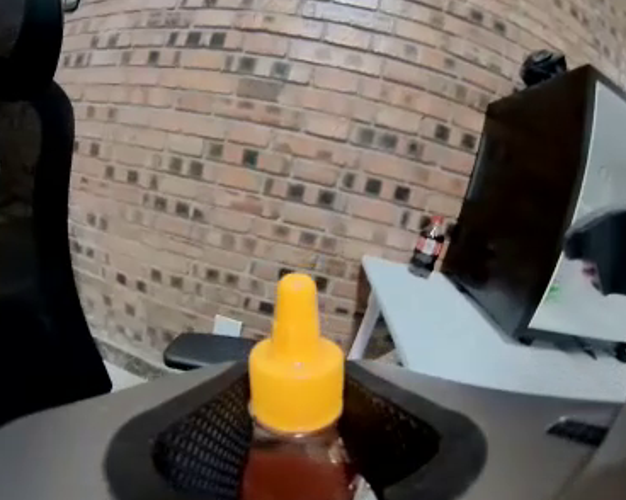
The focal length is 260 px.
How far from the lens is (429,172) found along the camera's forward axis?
2.031 feet

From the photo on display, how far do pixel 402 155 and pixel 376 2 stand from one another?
41.4 cm

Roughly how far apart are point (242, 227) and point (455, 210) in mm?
580

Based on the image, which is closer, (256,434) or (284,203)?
(256,434)

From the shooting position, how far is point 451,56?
20.43 inches

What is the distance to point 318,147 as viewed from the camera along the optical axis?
1.998 ft

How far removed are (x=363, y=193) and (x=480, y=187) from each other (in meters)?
0.294

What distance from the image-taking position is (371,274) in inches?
22.64

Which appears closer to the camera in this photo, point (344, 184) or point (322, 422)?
point (322, 422)

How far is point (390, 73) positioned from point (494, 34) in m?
0.351

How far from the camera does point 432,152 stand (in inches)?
23.72

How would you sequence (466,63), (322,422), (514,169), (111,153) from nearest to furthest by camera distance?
(322,422), (514,169), (466,63), (111,153)

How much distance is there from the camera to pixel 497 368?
0.316 m

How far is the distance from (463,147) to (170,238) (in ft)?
2.828

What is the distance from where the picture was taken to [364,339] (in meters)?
0.623

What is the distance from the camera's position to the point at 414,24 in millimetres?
496

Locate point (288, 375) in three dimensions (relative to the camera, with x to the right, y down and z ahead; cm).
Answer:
(-0.8, 4.4, 8.5)

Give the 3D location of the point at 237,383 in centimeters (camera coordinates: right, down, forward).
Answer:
(-2.8, 5.2, 9.0)

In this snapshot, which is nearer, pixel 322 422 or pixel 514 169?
pixel 322 422

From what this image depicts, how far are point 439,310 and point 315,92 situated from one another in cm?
56.3

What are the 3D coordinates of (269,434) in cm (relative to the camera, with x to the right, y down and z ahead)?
(-1.6, 7.6, 9.3)

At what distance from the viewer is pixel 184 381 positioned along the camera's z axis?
0.266ft

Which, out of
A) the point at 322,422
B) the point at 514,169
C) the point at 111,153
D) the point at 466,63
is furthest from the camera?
the point at 111,153
